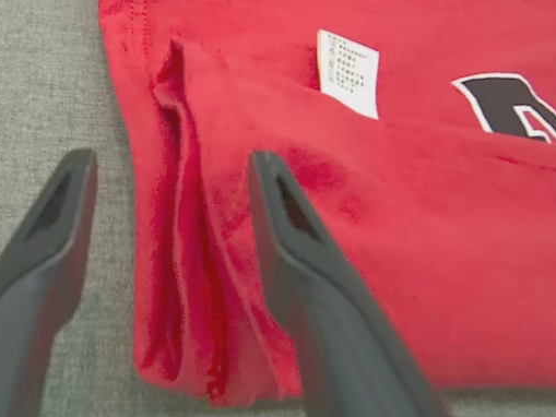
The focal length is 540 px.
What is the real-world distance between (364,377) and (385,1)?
211 mm

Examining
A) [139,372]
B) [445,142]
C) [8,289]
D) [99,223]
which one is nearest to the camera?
[8,289]

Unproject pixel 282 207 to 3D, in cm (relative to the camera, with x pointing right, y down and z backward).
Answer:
(0.1, 0.0, -9.5)

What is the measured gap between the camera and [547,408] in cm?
17.2

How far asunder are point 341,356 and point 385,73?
0.16 m

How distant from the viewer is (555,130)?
0.23 meters

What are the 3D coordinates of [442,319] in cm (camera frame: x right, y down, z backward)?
(4.2, 2.8, -15.8)

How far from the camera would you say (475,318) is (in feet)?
0.54

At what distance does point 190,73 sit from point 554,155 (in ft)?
0.44

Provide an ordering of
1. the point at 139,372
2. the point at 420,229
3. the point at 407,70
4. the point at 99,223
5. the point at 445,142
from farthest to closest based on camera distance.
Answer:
the point at 407,70, the point at 445,142, the point at 420,229, the point at 99,223, the point at 139,372

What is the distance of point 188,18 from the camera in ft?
0.62

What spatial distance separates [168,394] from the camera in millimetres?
132

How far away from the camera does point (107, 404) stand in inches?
4.93

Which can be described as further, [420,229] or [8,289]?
[420,229]

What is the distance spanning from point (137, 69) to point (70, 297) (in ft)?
0.34

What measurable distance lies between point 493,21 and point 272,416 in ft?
0.69

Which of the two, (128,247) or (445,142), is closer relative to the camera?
(128,247)

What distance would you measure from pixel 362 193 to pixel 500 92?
9.7 cm

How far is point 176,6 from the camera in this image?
0.19 meters

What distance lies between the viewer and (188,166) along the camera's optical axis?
0.14 m

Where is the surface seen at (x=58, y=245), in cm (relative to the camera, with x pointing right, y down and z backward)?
(-3.2, 0.6, -7.7)

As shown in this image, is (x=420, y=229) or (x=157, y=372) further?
(x=420, y=229)

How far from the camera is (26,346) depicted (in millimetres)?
66
